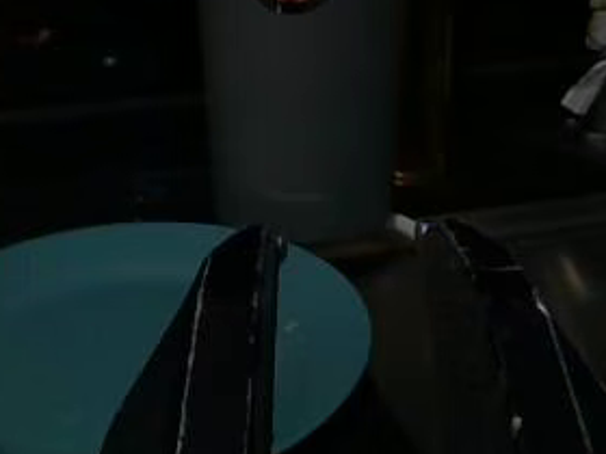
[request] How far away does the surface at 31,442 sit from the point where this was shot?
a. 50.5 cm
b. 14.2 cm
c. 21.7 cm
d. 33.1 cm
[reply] d.
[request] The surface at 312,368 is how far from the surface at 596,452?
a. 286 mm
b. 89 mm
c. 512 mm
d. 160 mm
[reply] a.
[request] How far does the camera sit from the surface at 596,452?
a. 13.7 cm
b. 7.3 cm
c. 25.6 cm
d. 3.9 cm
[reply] b.
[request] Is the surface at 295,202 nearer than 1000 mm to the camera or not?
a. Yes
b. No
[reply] a.
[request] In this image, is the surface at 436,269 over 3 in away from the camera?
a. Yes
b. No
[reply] a.
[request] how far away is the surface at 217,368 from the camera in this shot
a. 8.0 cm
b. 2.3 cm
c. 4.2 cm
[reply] a.
